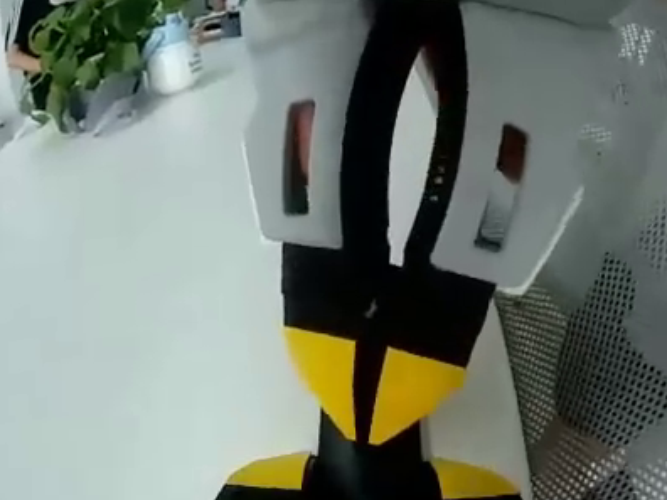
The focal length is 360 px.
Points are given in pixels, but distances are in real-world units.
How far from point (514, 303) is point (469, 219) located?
0.13 metres

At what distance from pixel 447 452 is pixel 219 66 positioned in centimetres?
86.4

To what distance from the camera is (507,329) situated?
0.16 meters

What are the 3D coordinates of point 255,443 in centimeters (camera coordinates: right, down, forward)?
(-3.3, 7.6, 12.5)

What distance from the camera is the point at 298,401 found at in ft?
0.46

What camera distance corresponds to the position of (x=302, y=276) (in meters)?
0.08

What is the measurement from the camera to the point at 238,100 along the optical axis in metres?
0.47

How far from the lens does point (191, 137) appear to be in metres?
0.38

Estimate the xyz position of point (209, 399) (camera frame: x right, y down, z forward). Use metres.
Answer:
(-0.056, 0.064, 0.141)

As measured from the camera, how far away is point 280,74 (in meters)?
0.07

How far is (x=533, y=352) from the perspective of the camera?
15.1cm

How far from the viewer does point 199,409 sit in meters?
0.14

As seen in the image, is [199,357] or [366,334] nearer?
[366,334]

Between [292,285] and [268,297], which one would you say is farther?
[268,297]

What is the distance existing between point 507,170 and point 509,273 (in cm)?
2.1

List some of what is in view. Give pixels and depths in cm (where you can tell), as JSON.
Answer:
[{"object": "small white bottle", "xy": [172, 61], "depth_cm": 52.0}, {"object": "pot", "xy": [115, 96], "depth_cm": 43.6}, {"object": "table", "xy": [69, 354]}]

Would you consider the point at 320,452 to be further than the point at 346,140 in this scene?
Yes

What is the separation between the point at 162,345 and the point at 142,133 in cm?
36.9
